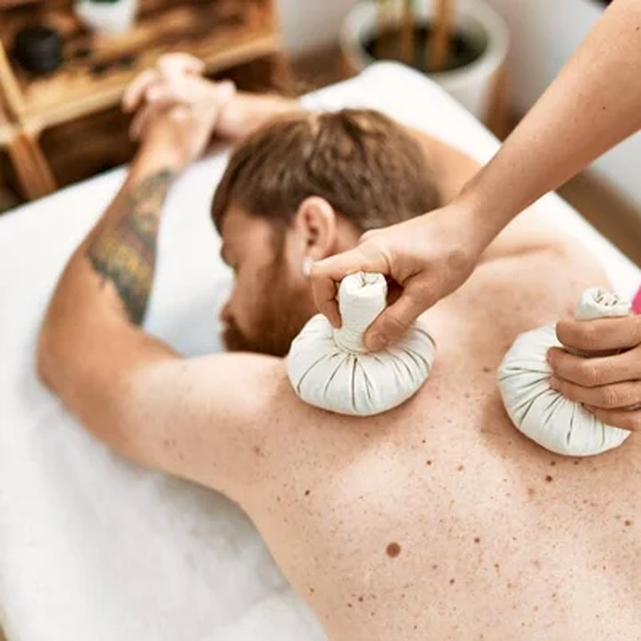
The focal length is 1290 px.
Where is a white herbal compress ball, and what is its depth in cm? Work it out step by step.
Location: (548, 403)
Edges: (552, 451), (587, 290)
Apparent size = √((587 − 552)² + (451 − 290)²) = 165 px
Real size ≈ 12.0 cm
Distance from the camera = focal length × real size ÷ apparent size = 1290 × 12.0 ÷ 165 = 93.8 cm
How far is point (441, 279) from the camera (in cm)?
94.4
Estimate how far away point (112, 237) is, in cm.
127.3
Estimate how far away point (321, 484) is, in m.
0.955
